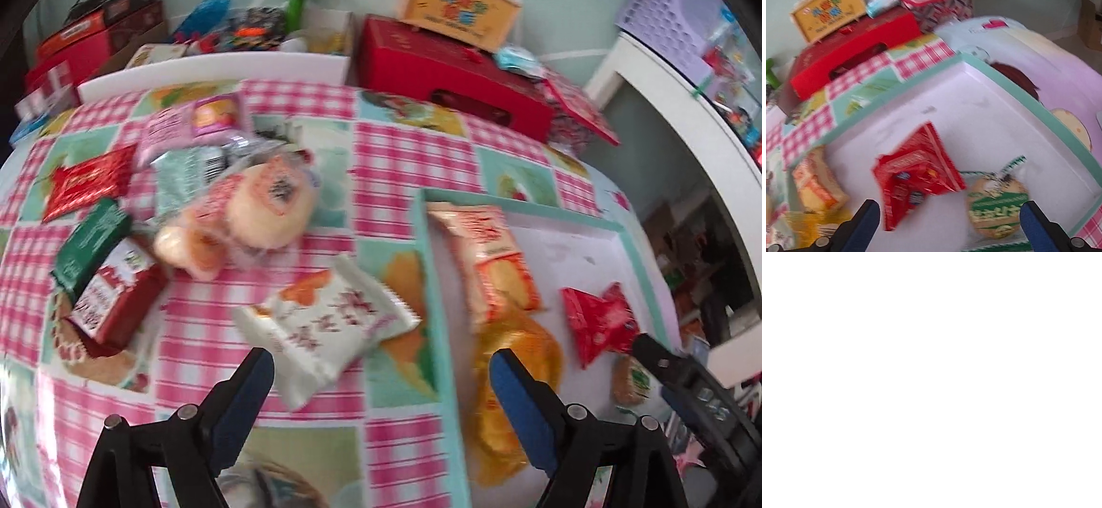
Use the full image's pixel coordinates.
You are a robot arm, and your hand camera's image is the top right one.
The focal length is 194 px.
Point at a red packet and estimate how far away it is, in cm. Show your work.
Location: (916, 177)
Opposite edges: (880, 193), (947, 154)
Span in pixels = sqrt((947 - 880)**2 + (193 - 154)**2) = 78 px
Actual span ~ 6.0 cm
Distance = focal length * actual span / span in pixels = 194 * 6.0 / 78 = 14.9 cm
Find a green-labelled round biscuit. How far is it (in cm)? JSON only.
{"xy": [994, 206], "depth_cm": 13.9}
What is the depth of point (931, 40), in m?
0.30
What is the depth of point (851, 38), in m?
0.35
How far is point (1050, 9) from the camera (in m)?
0.81
